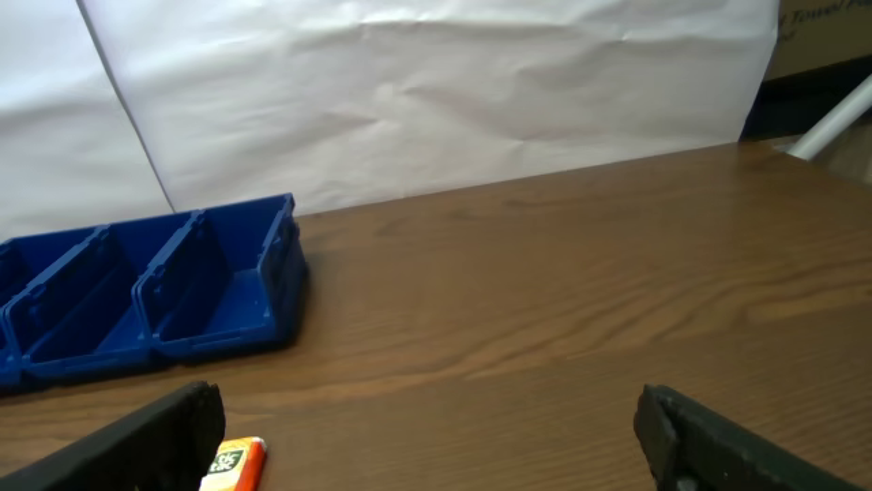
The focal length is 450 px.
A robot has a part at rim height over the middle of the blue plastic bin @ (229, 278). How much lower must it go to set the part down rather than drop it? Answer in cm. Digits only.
7.7
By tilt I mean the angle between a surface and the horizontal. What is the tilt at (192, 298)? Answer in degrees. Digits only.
86
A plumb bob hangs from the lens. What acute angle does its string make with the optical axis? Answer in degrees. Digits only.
60
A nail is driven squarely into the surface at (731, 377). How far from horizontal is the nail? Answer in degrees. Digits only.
90
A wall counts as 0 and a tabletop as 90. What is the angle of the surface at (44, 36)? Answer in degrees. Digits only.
2
